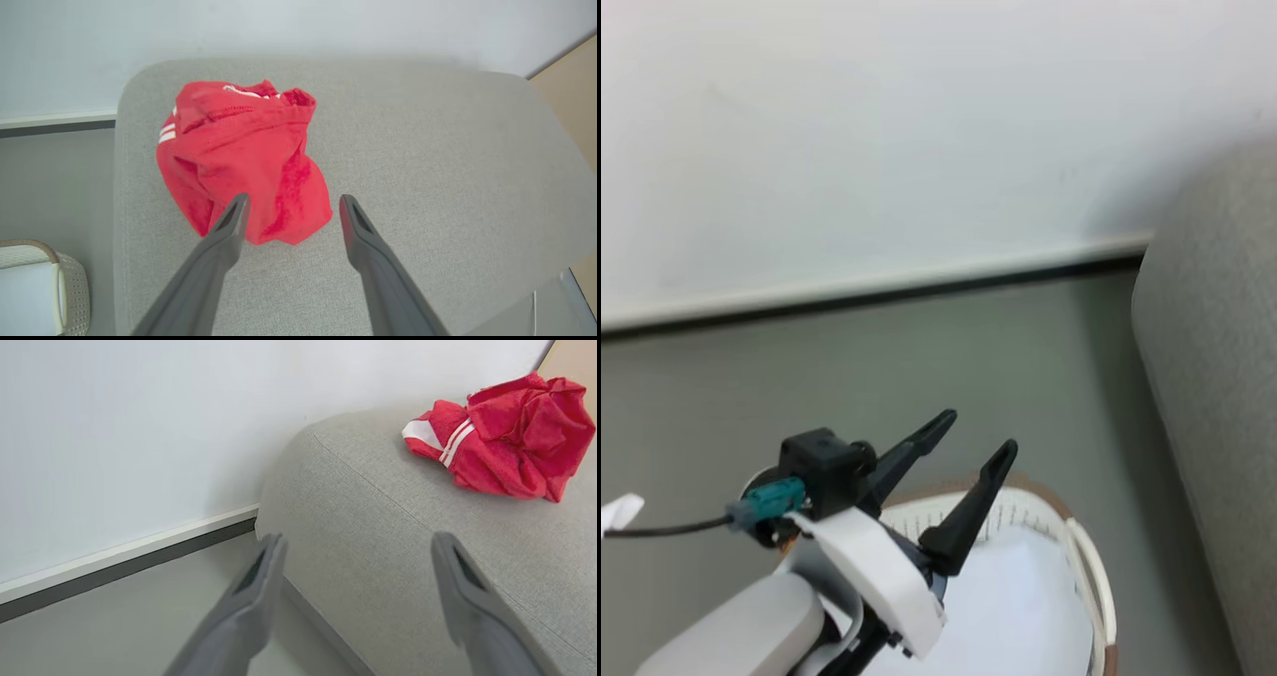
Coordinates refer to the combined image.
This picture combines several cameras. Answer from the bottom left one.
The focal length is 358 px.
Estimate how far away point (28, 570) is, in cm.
46.6
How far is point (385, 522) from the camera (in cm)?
44.3
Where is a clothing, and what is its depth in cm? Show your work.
Position in the image: (511, 437)
Opposite edges: (417, 417), (589, 445)
Size in the image = √((589 - 417)² + (445 - 417)²) = 174 px
True size ≈ 21.3 cm
Distance from the camera = focal length · true size / size in the image = 358 · 21.3 / 174 = 43.8 cm
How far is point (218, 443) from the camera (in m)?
0.580
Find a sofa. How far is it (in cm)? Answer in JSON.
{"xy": [539, 579], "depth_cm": 38.9}
